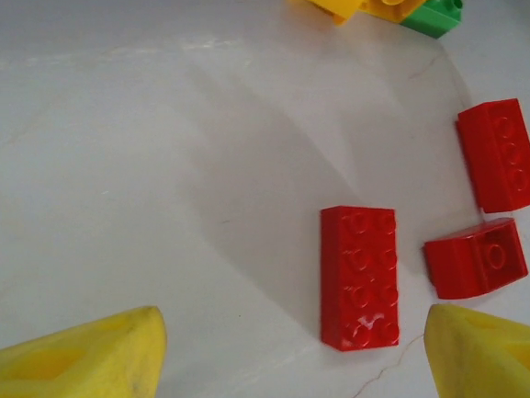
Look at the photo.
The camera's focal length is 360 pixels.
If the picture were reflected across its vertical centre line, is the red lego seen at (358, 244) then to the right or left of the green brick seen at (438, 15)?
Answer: right
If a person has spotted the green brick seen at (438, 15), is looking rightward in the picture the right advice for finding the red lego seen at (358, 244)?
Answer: no
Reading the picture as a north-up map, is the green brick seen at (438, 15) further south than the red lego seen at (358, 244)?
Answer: no
